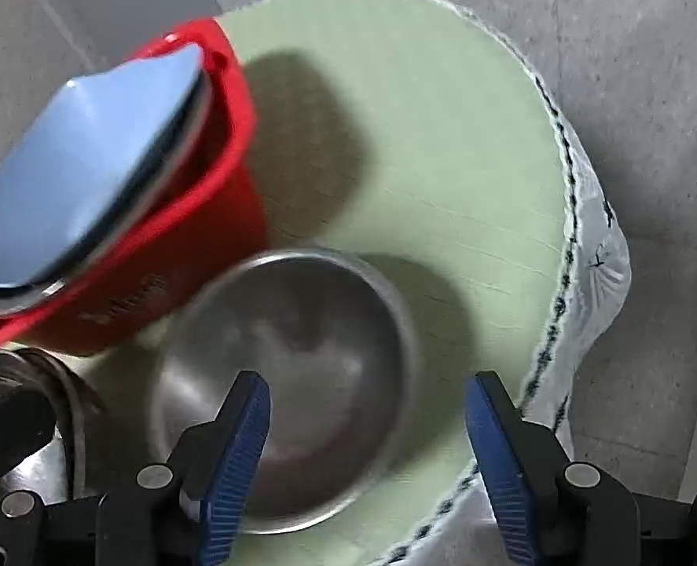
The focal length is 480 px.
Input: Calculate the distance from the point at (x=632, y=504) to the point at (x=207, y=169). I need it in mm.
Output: Measured point to point, the point at (x=632, y=504) and the point at (x=207, y=169) are 220 millimetres apart.
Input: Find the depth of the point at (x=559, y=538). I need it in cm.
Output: From the lens, the point at (x=559, y=538) is about 6.5 centimetres away.
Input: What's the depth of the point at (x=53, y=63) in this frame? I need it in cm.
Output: In this image, the depth of the point at (x=53, y=63) is roughly 149.3 centimetres.
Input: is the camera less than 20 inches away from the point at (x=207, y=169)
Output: Yes.
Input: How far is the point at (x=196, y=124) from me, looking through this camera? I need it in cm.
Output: Relative to the camera, the point at (x=196, y=124) sits at a depth of 22.9 centimetres.
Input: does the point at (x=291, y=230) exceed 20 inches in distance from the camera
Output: No.
